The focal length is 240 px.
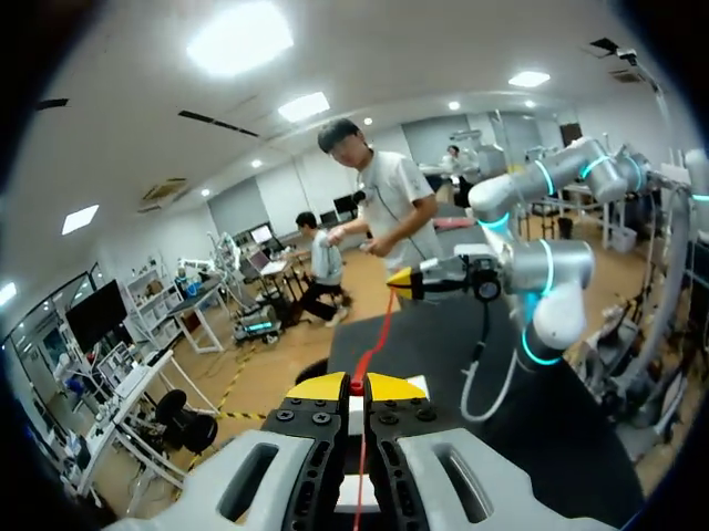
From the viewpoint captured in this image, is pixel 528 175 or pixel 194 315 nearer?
pixel 528 175

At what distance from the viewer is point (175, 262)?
12.871 ft

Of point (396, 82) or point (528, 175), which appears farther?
point (396, 82)

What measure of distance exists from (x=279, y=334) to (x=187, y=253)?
358.0cm

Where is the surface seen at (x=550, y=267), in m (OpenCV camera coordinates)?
(0.315, -0.011, 0.295)

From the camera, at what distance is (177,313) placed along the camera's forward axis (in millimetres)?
2368

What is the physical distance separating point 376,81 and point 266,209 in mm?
3783

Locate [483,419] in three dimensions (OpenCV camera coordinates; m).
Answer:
(0.278, 0.329, 0.397)

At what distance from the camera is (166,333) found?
316.8cm

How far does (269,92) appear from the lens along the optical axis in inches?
70.33

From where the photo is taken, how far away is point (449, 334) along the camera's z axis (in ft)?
2.345

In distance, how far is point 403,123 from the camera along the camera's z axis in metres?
4.380

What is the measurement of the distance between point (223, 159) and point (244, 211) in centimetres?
199.2

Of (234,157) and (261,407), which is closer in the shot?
(261,407)

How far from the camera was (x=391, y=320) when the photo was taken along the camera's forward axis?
2.978 ft

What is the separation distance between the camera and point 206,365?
238.2cm

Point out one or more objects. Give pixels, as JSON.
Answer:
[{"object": "thin red tape", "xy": [365, 362]}]

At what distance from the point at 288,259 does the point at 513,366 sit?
100.53 inches
